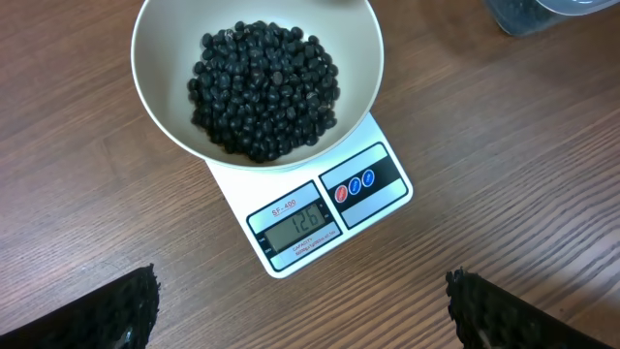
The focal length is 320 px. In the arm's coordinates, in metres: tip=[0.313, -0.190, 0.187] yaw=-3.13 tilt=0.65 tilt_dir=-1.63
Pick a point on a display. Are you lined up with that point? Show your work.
Display: at (297, 225)
Going straight down, the gripper lands at: (298, 252)
Offset right in the picture ≈ -0.001 m
Offset up in the picture ≈ 0.023 m
Picture right, in the arm's axes = (cos(yaw), sin(yaw)) = (cos(-3.13), sin(-3.13)) = (-1.000, -0.012)
Picture up, in the arm's axes = (-sin(yaw), cos(yaw)) = (0.012, -1.000)
Move = offset right * picture right + offset up * picture up = -0.001 * (-1.000, -0.012) + 0.023 * (0.012, -1.000) = (0.001, -0.023) m
New position = tip + move = (0.313, -0.190) + (0.001, -0.023) = (0.314, -0.213) m
Distance to move = sqrt(0.001^2 + (-0.023)^2) = 0.023 m
Lined up (within 0.02 m)? 0.023 >= 0.02, so no
